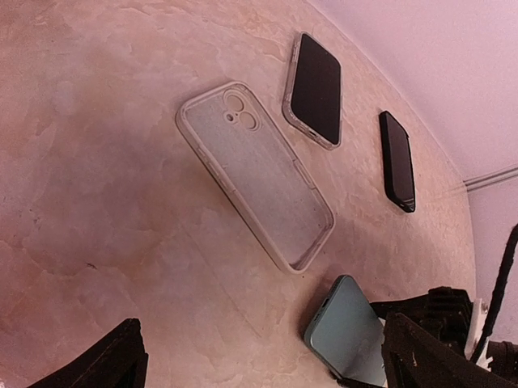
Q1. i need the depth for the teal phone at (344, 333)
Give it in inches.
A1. 8.2 in

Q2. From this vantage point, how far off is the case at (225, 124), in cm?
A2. 21.2 cm

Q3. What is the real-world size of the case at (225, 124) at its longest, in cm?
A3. 15.6 cm

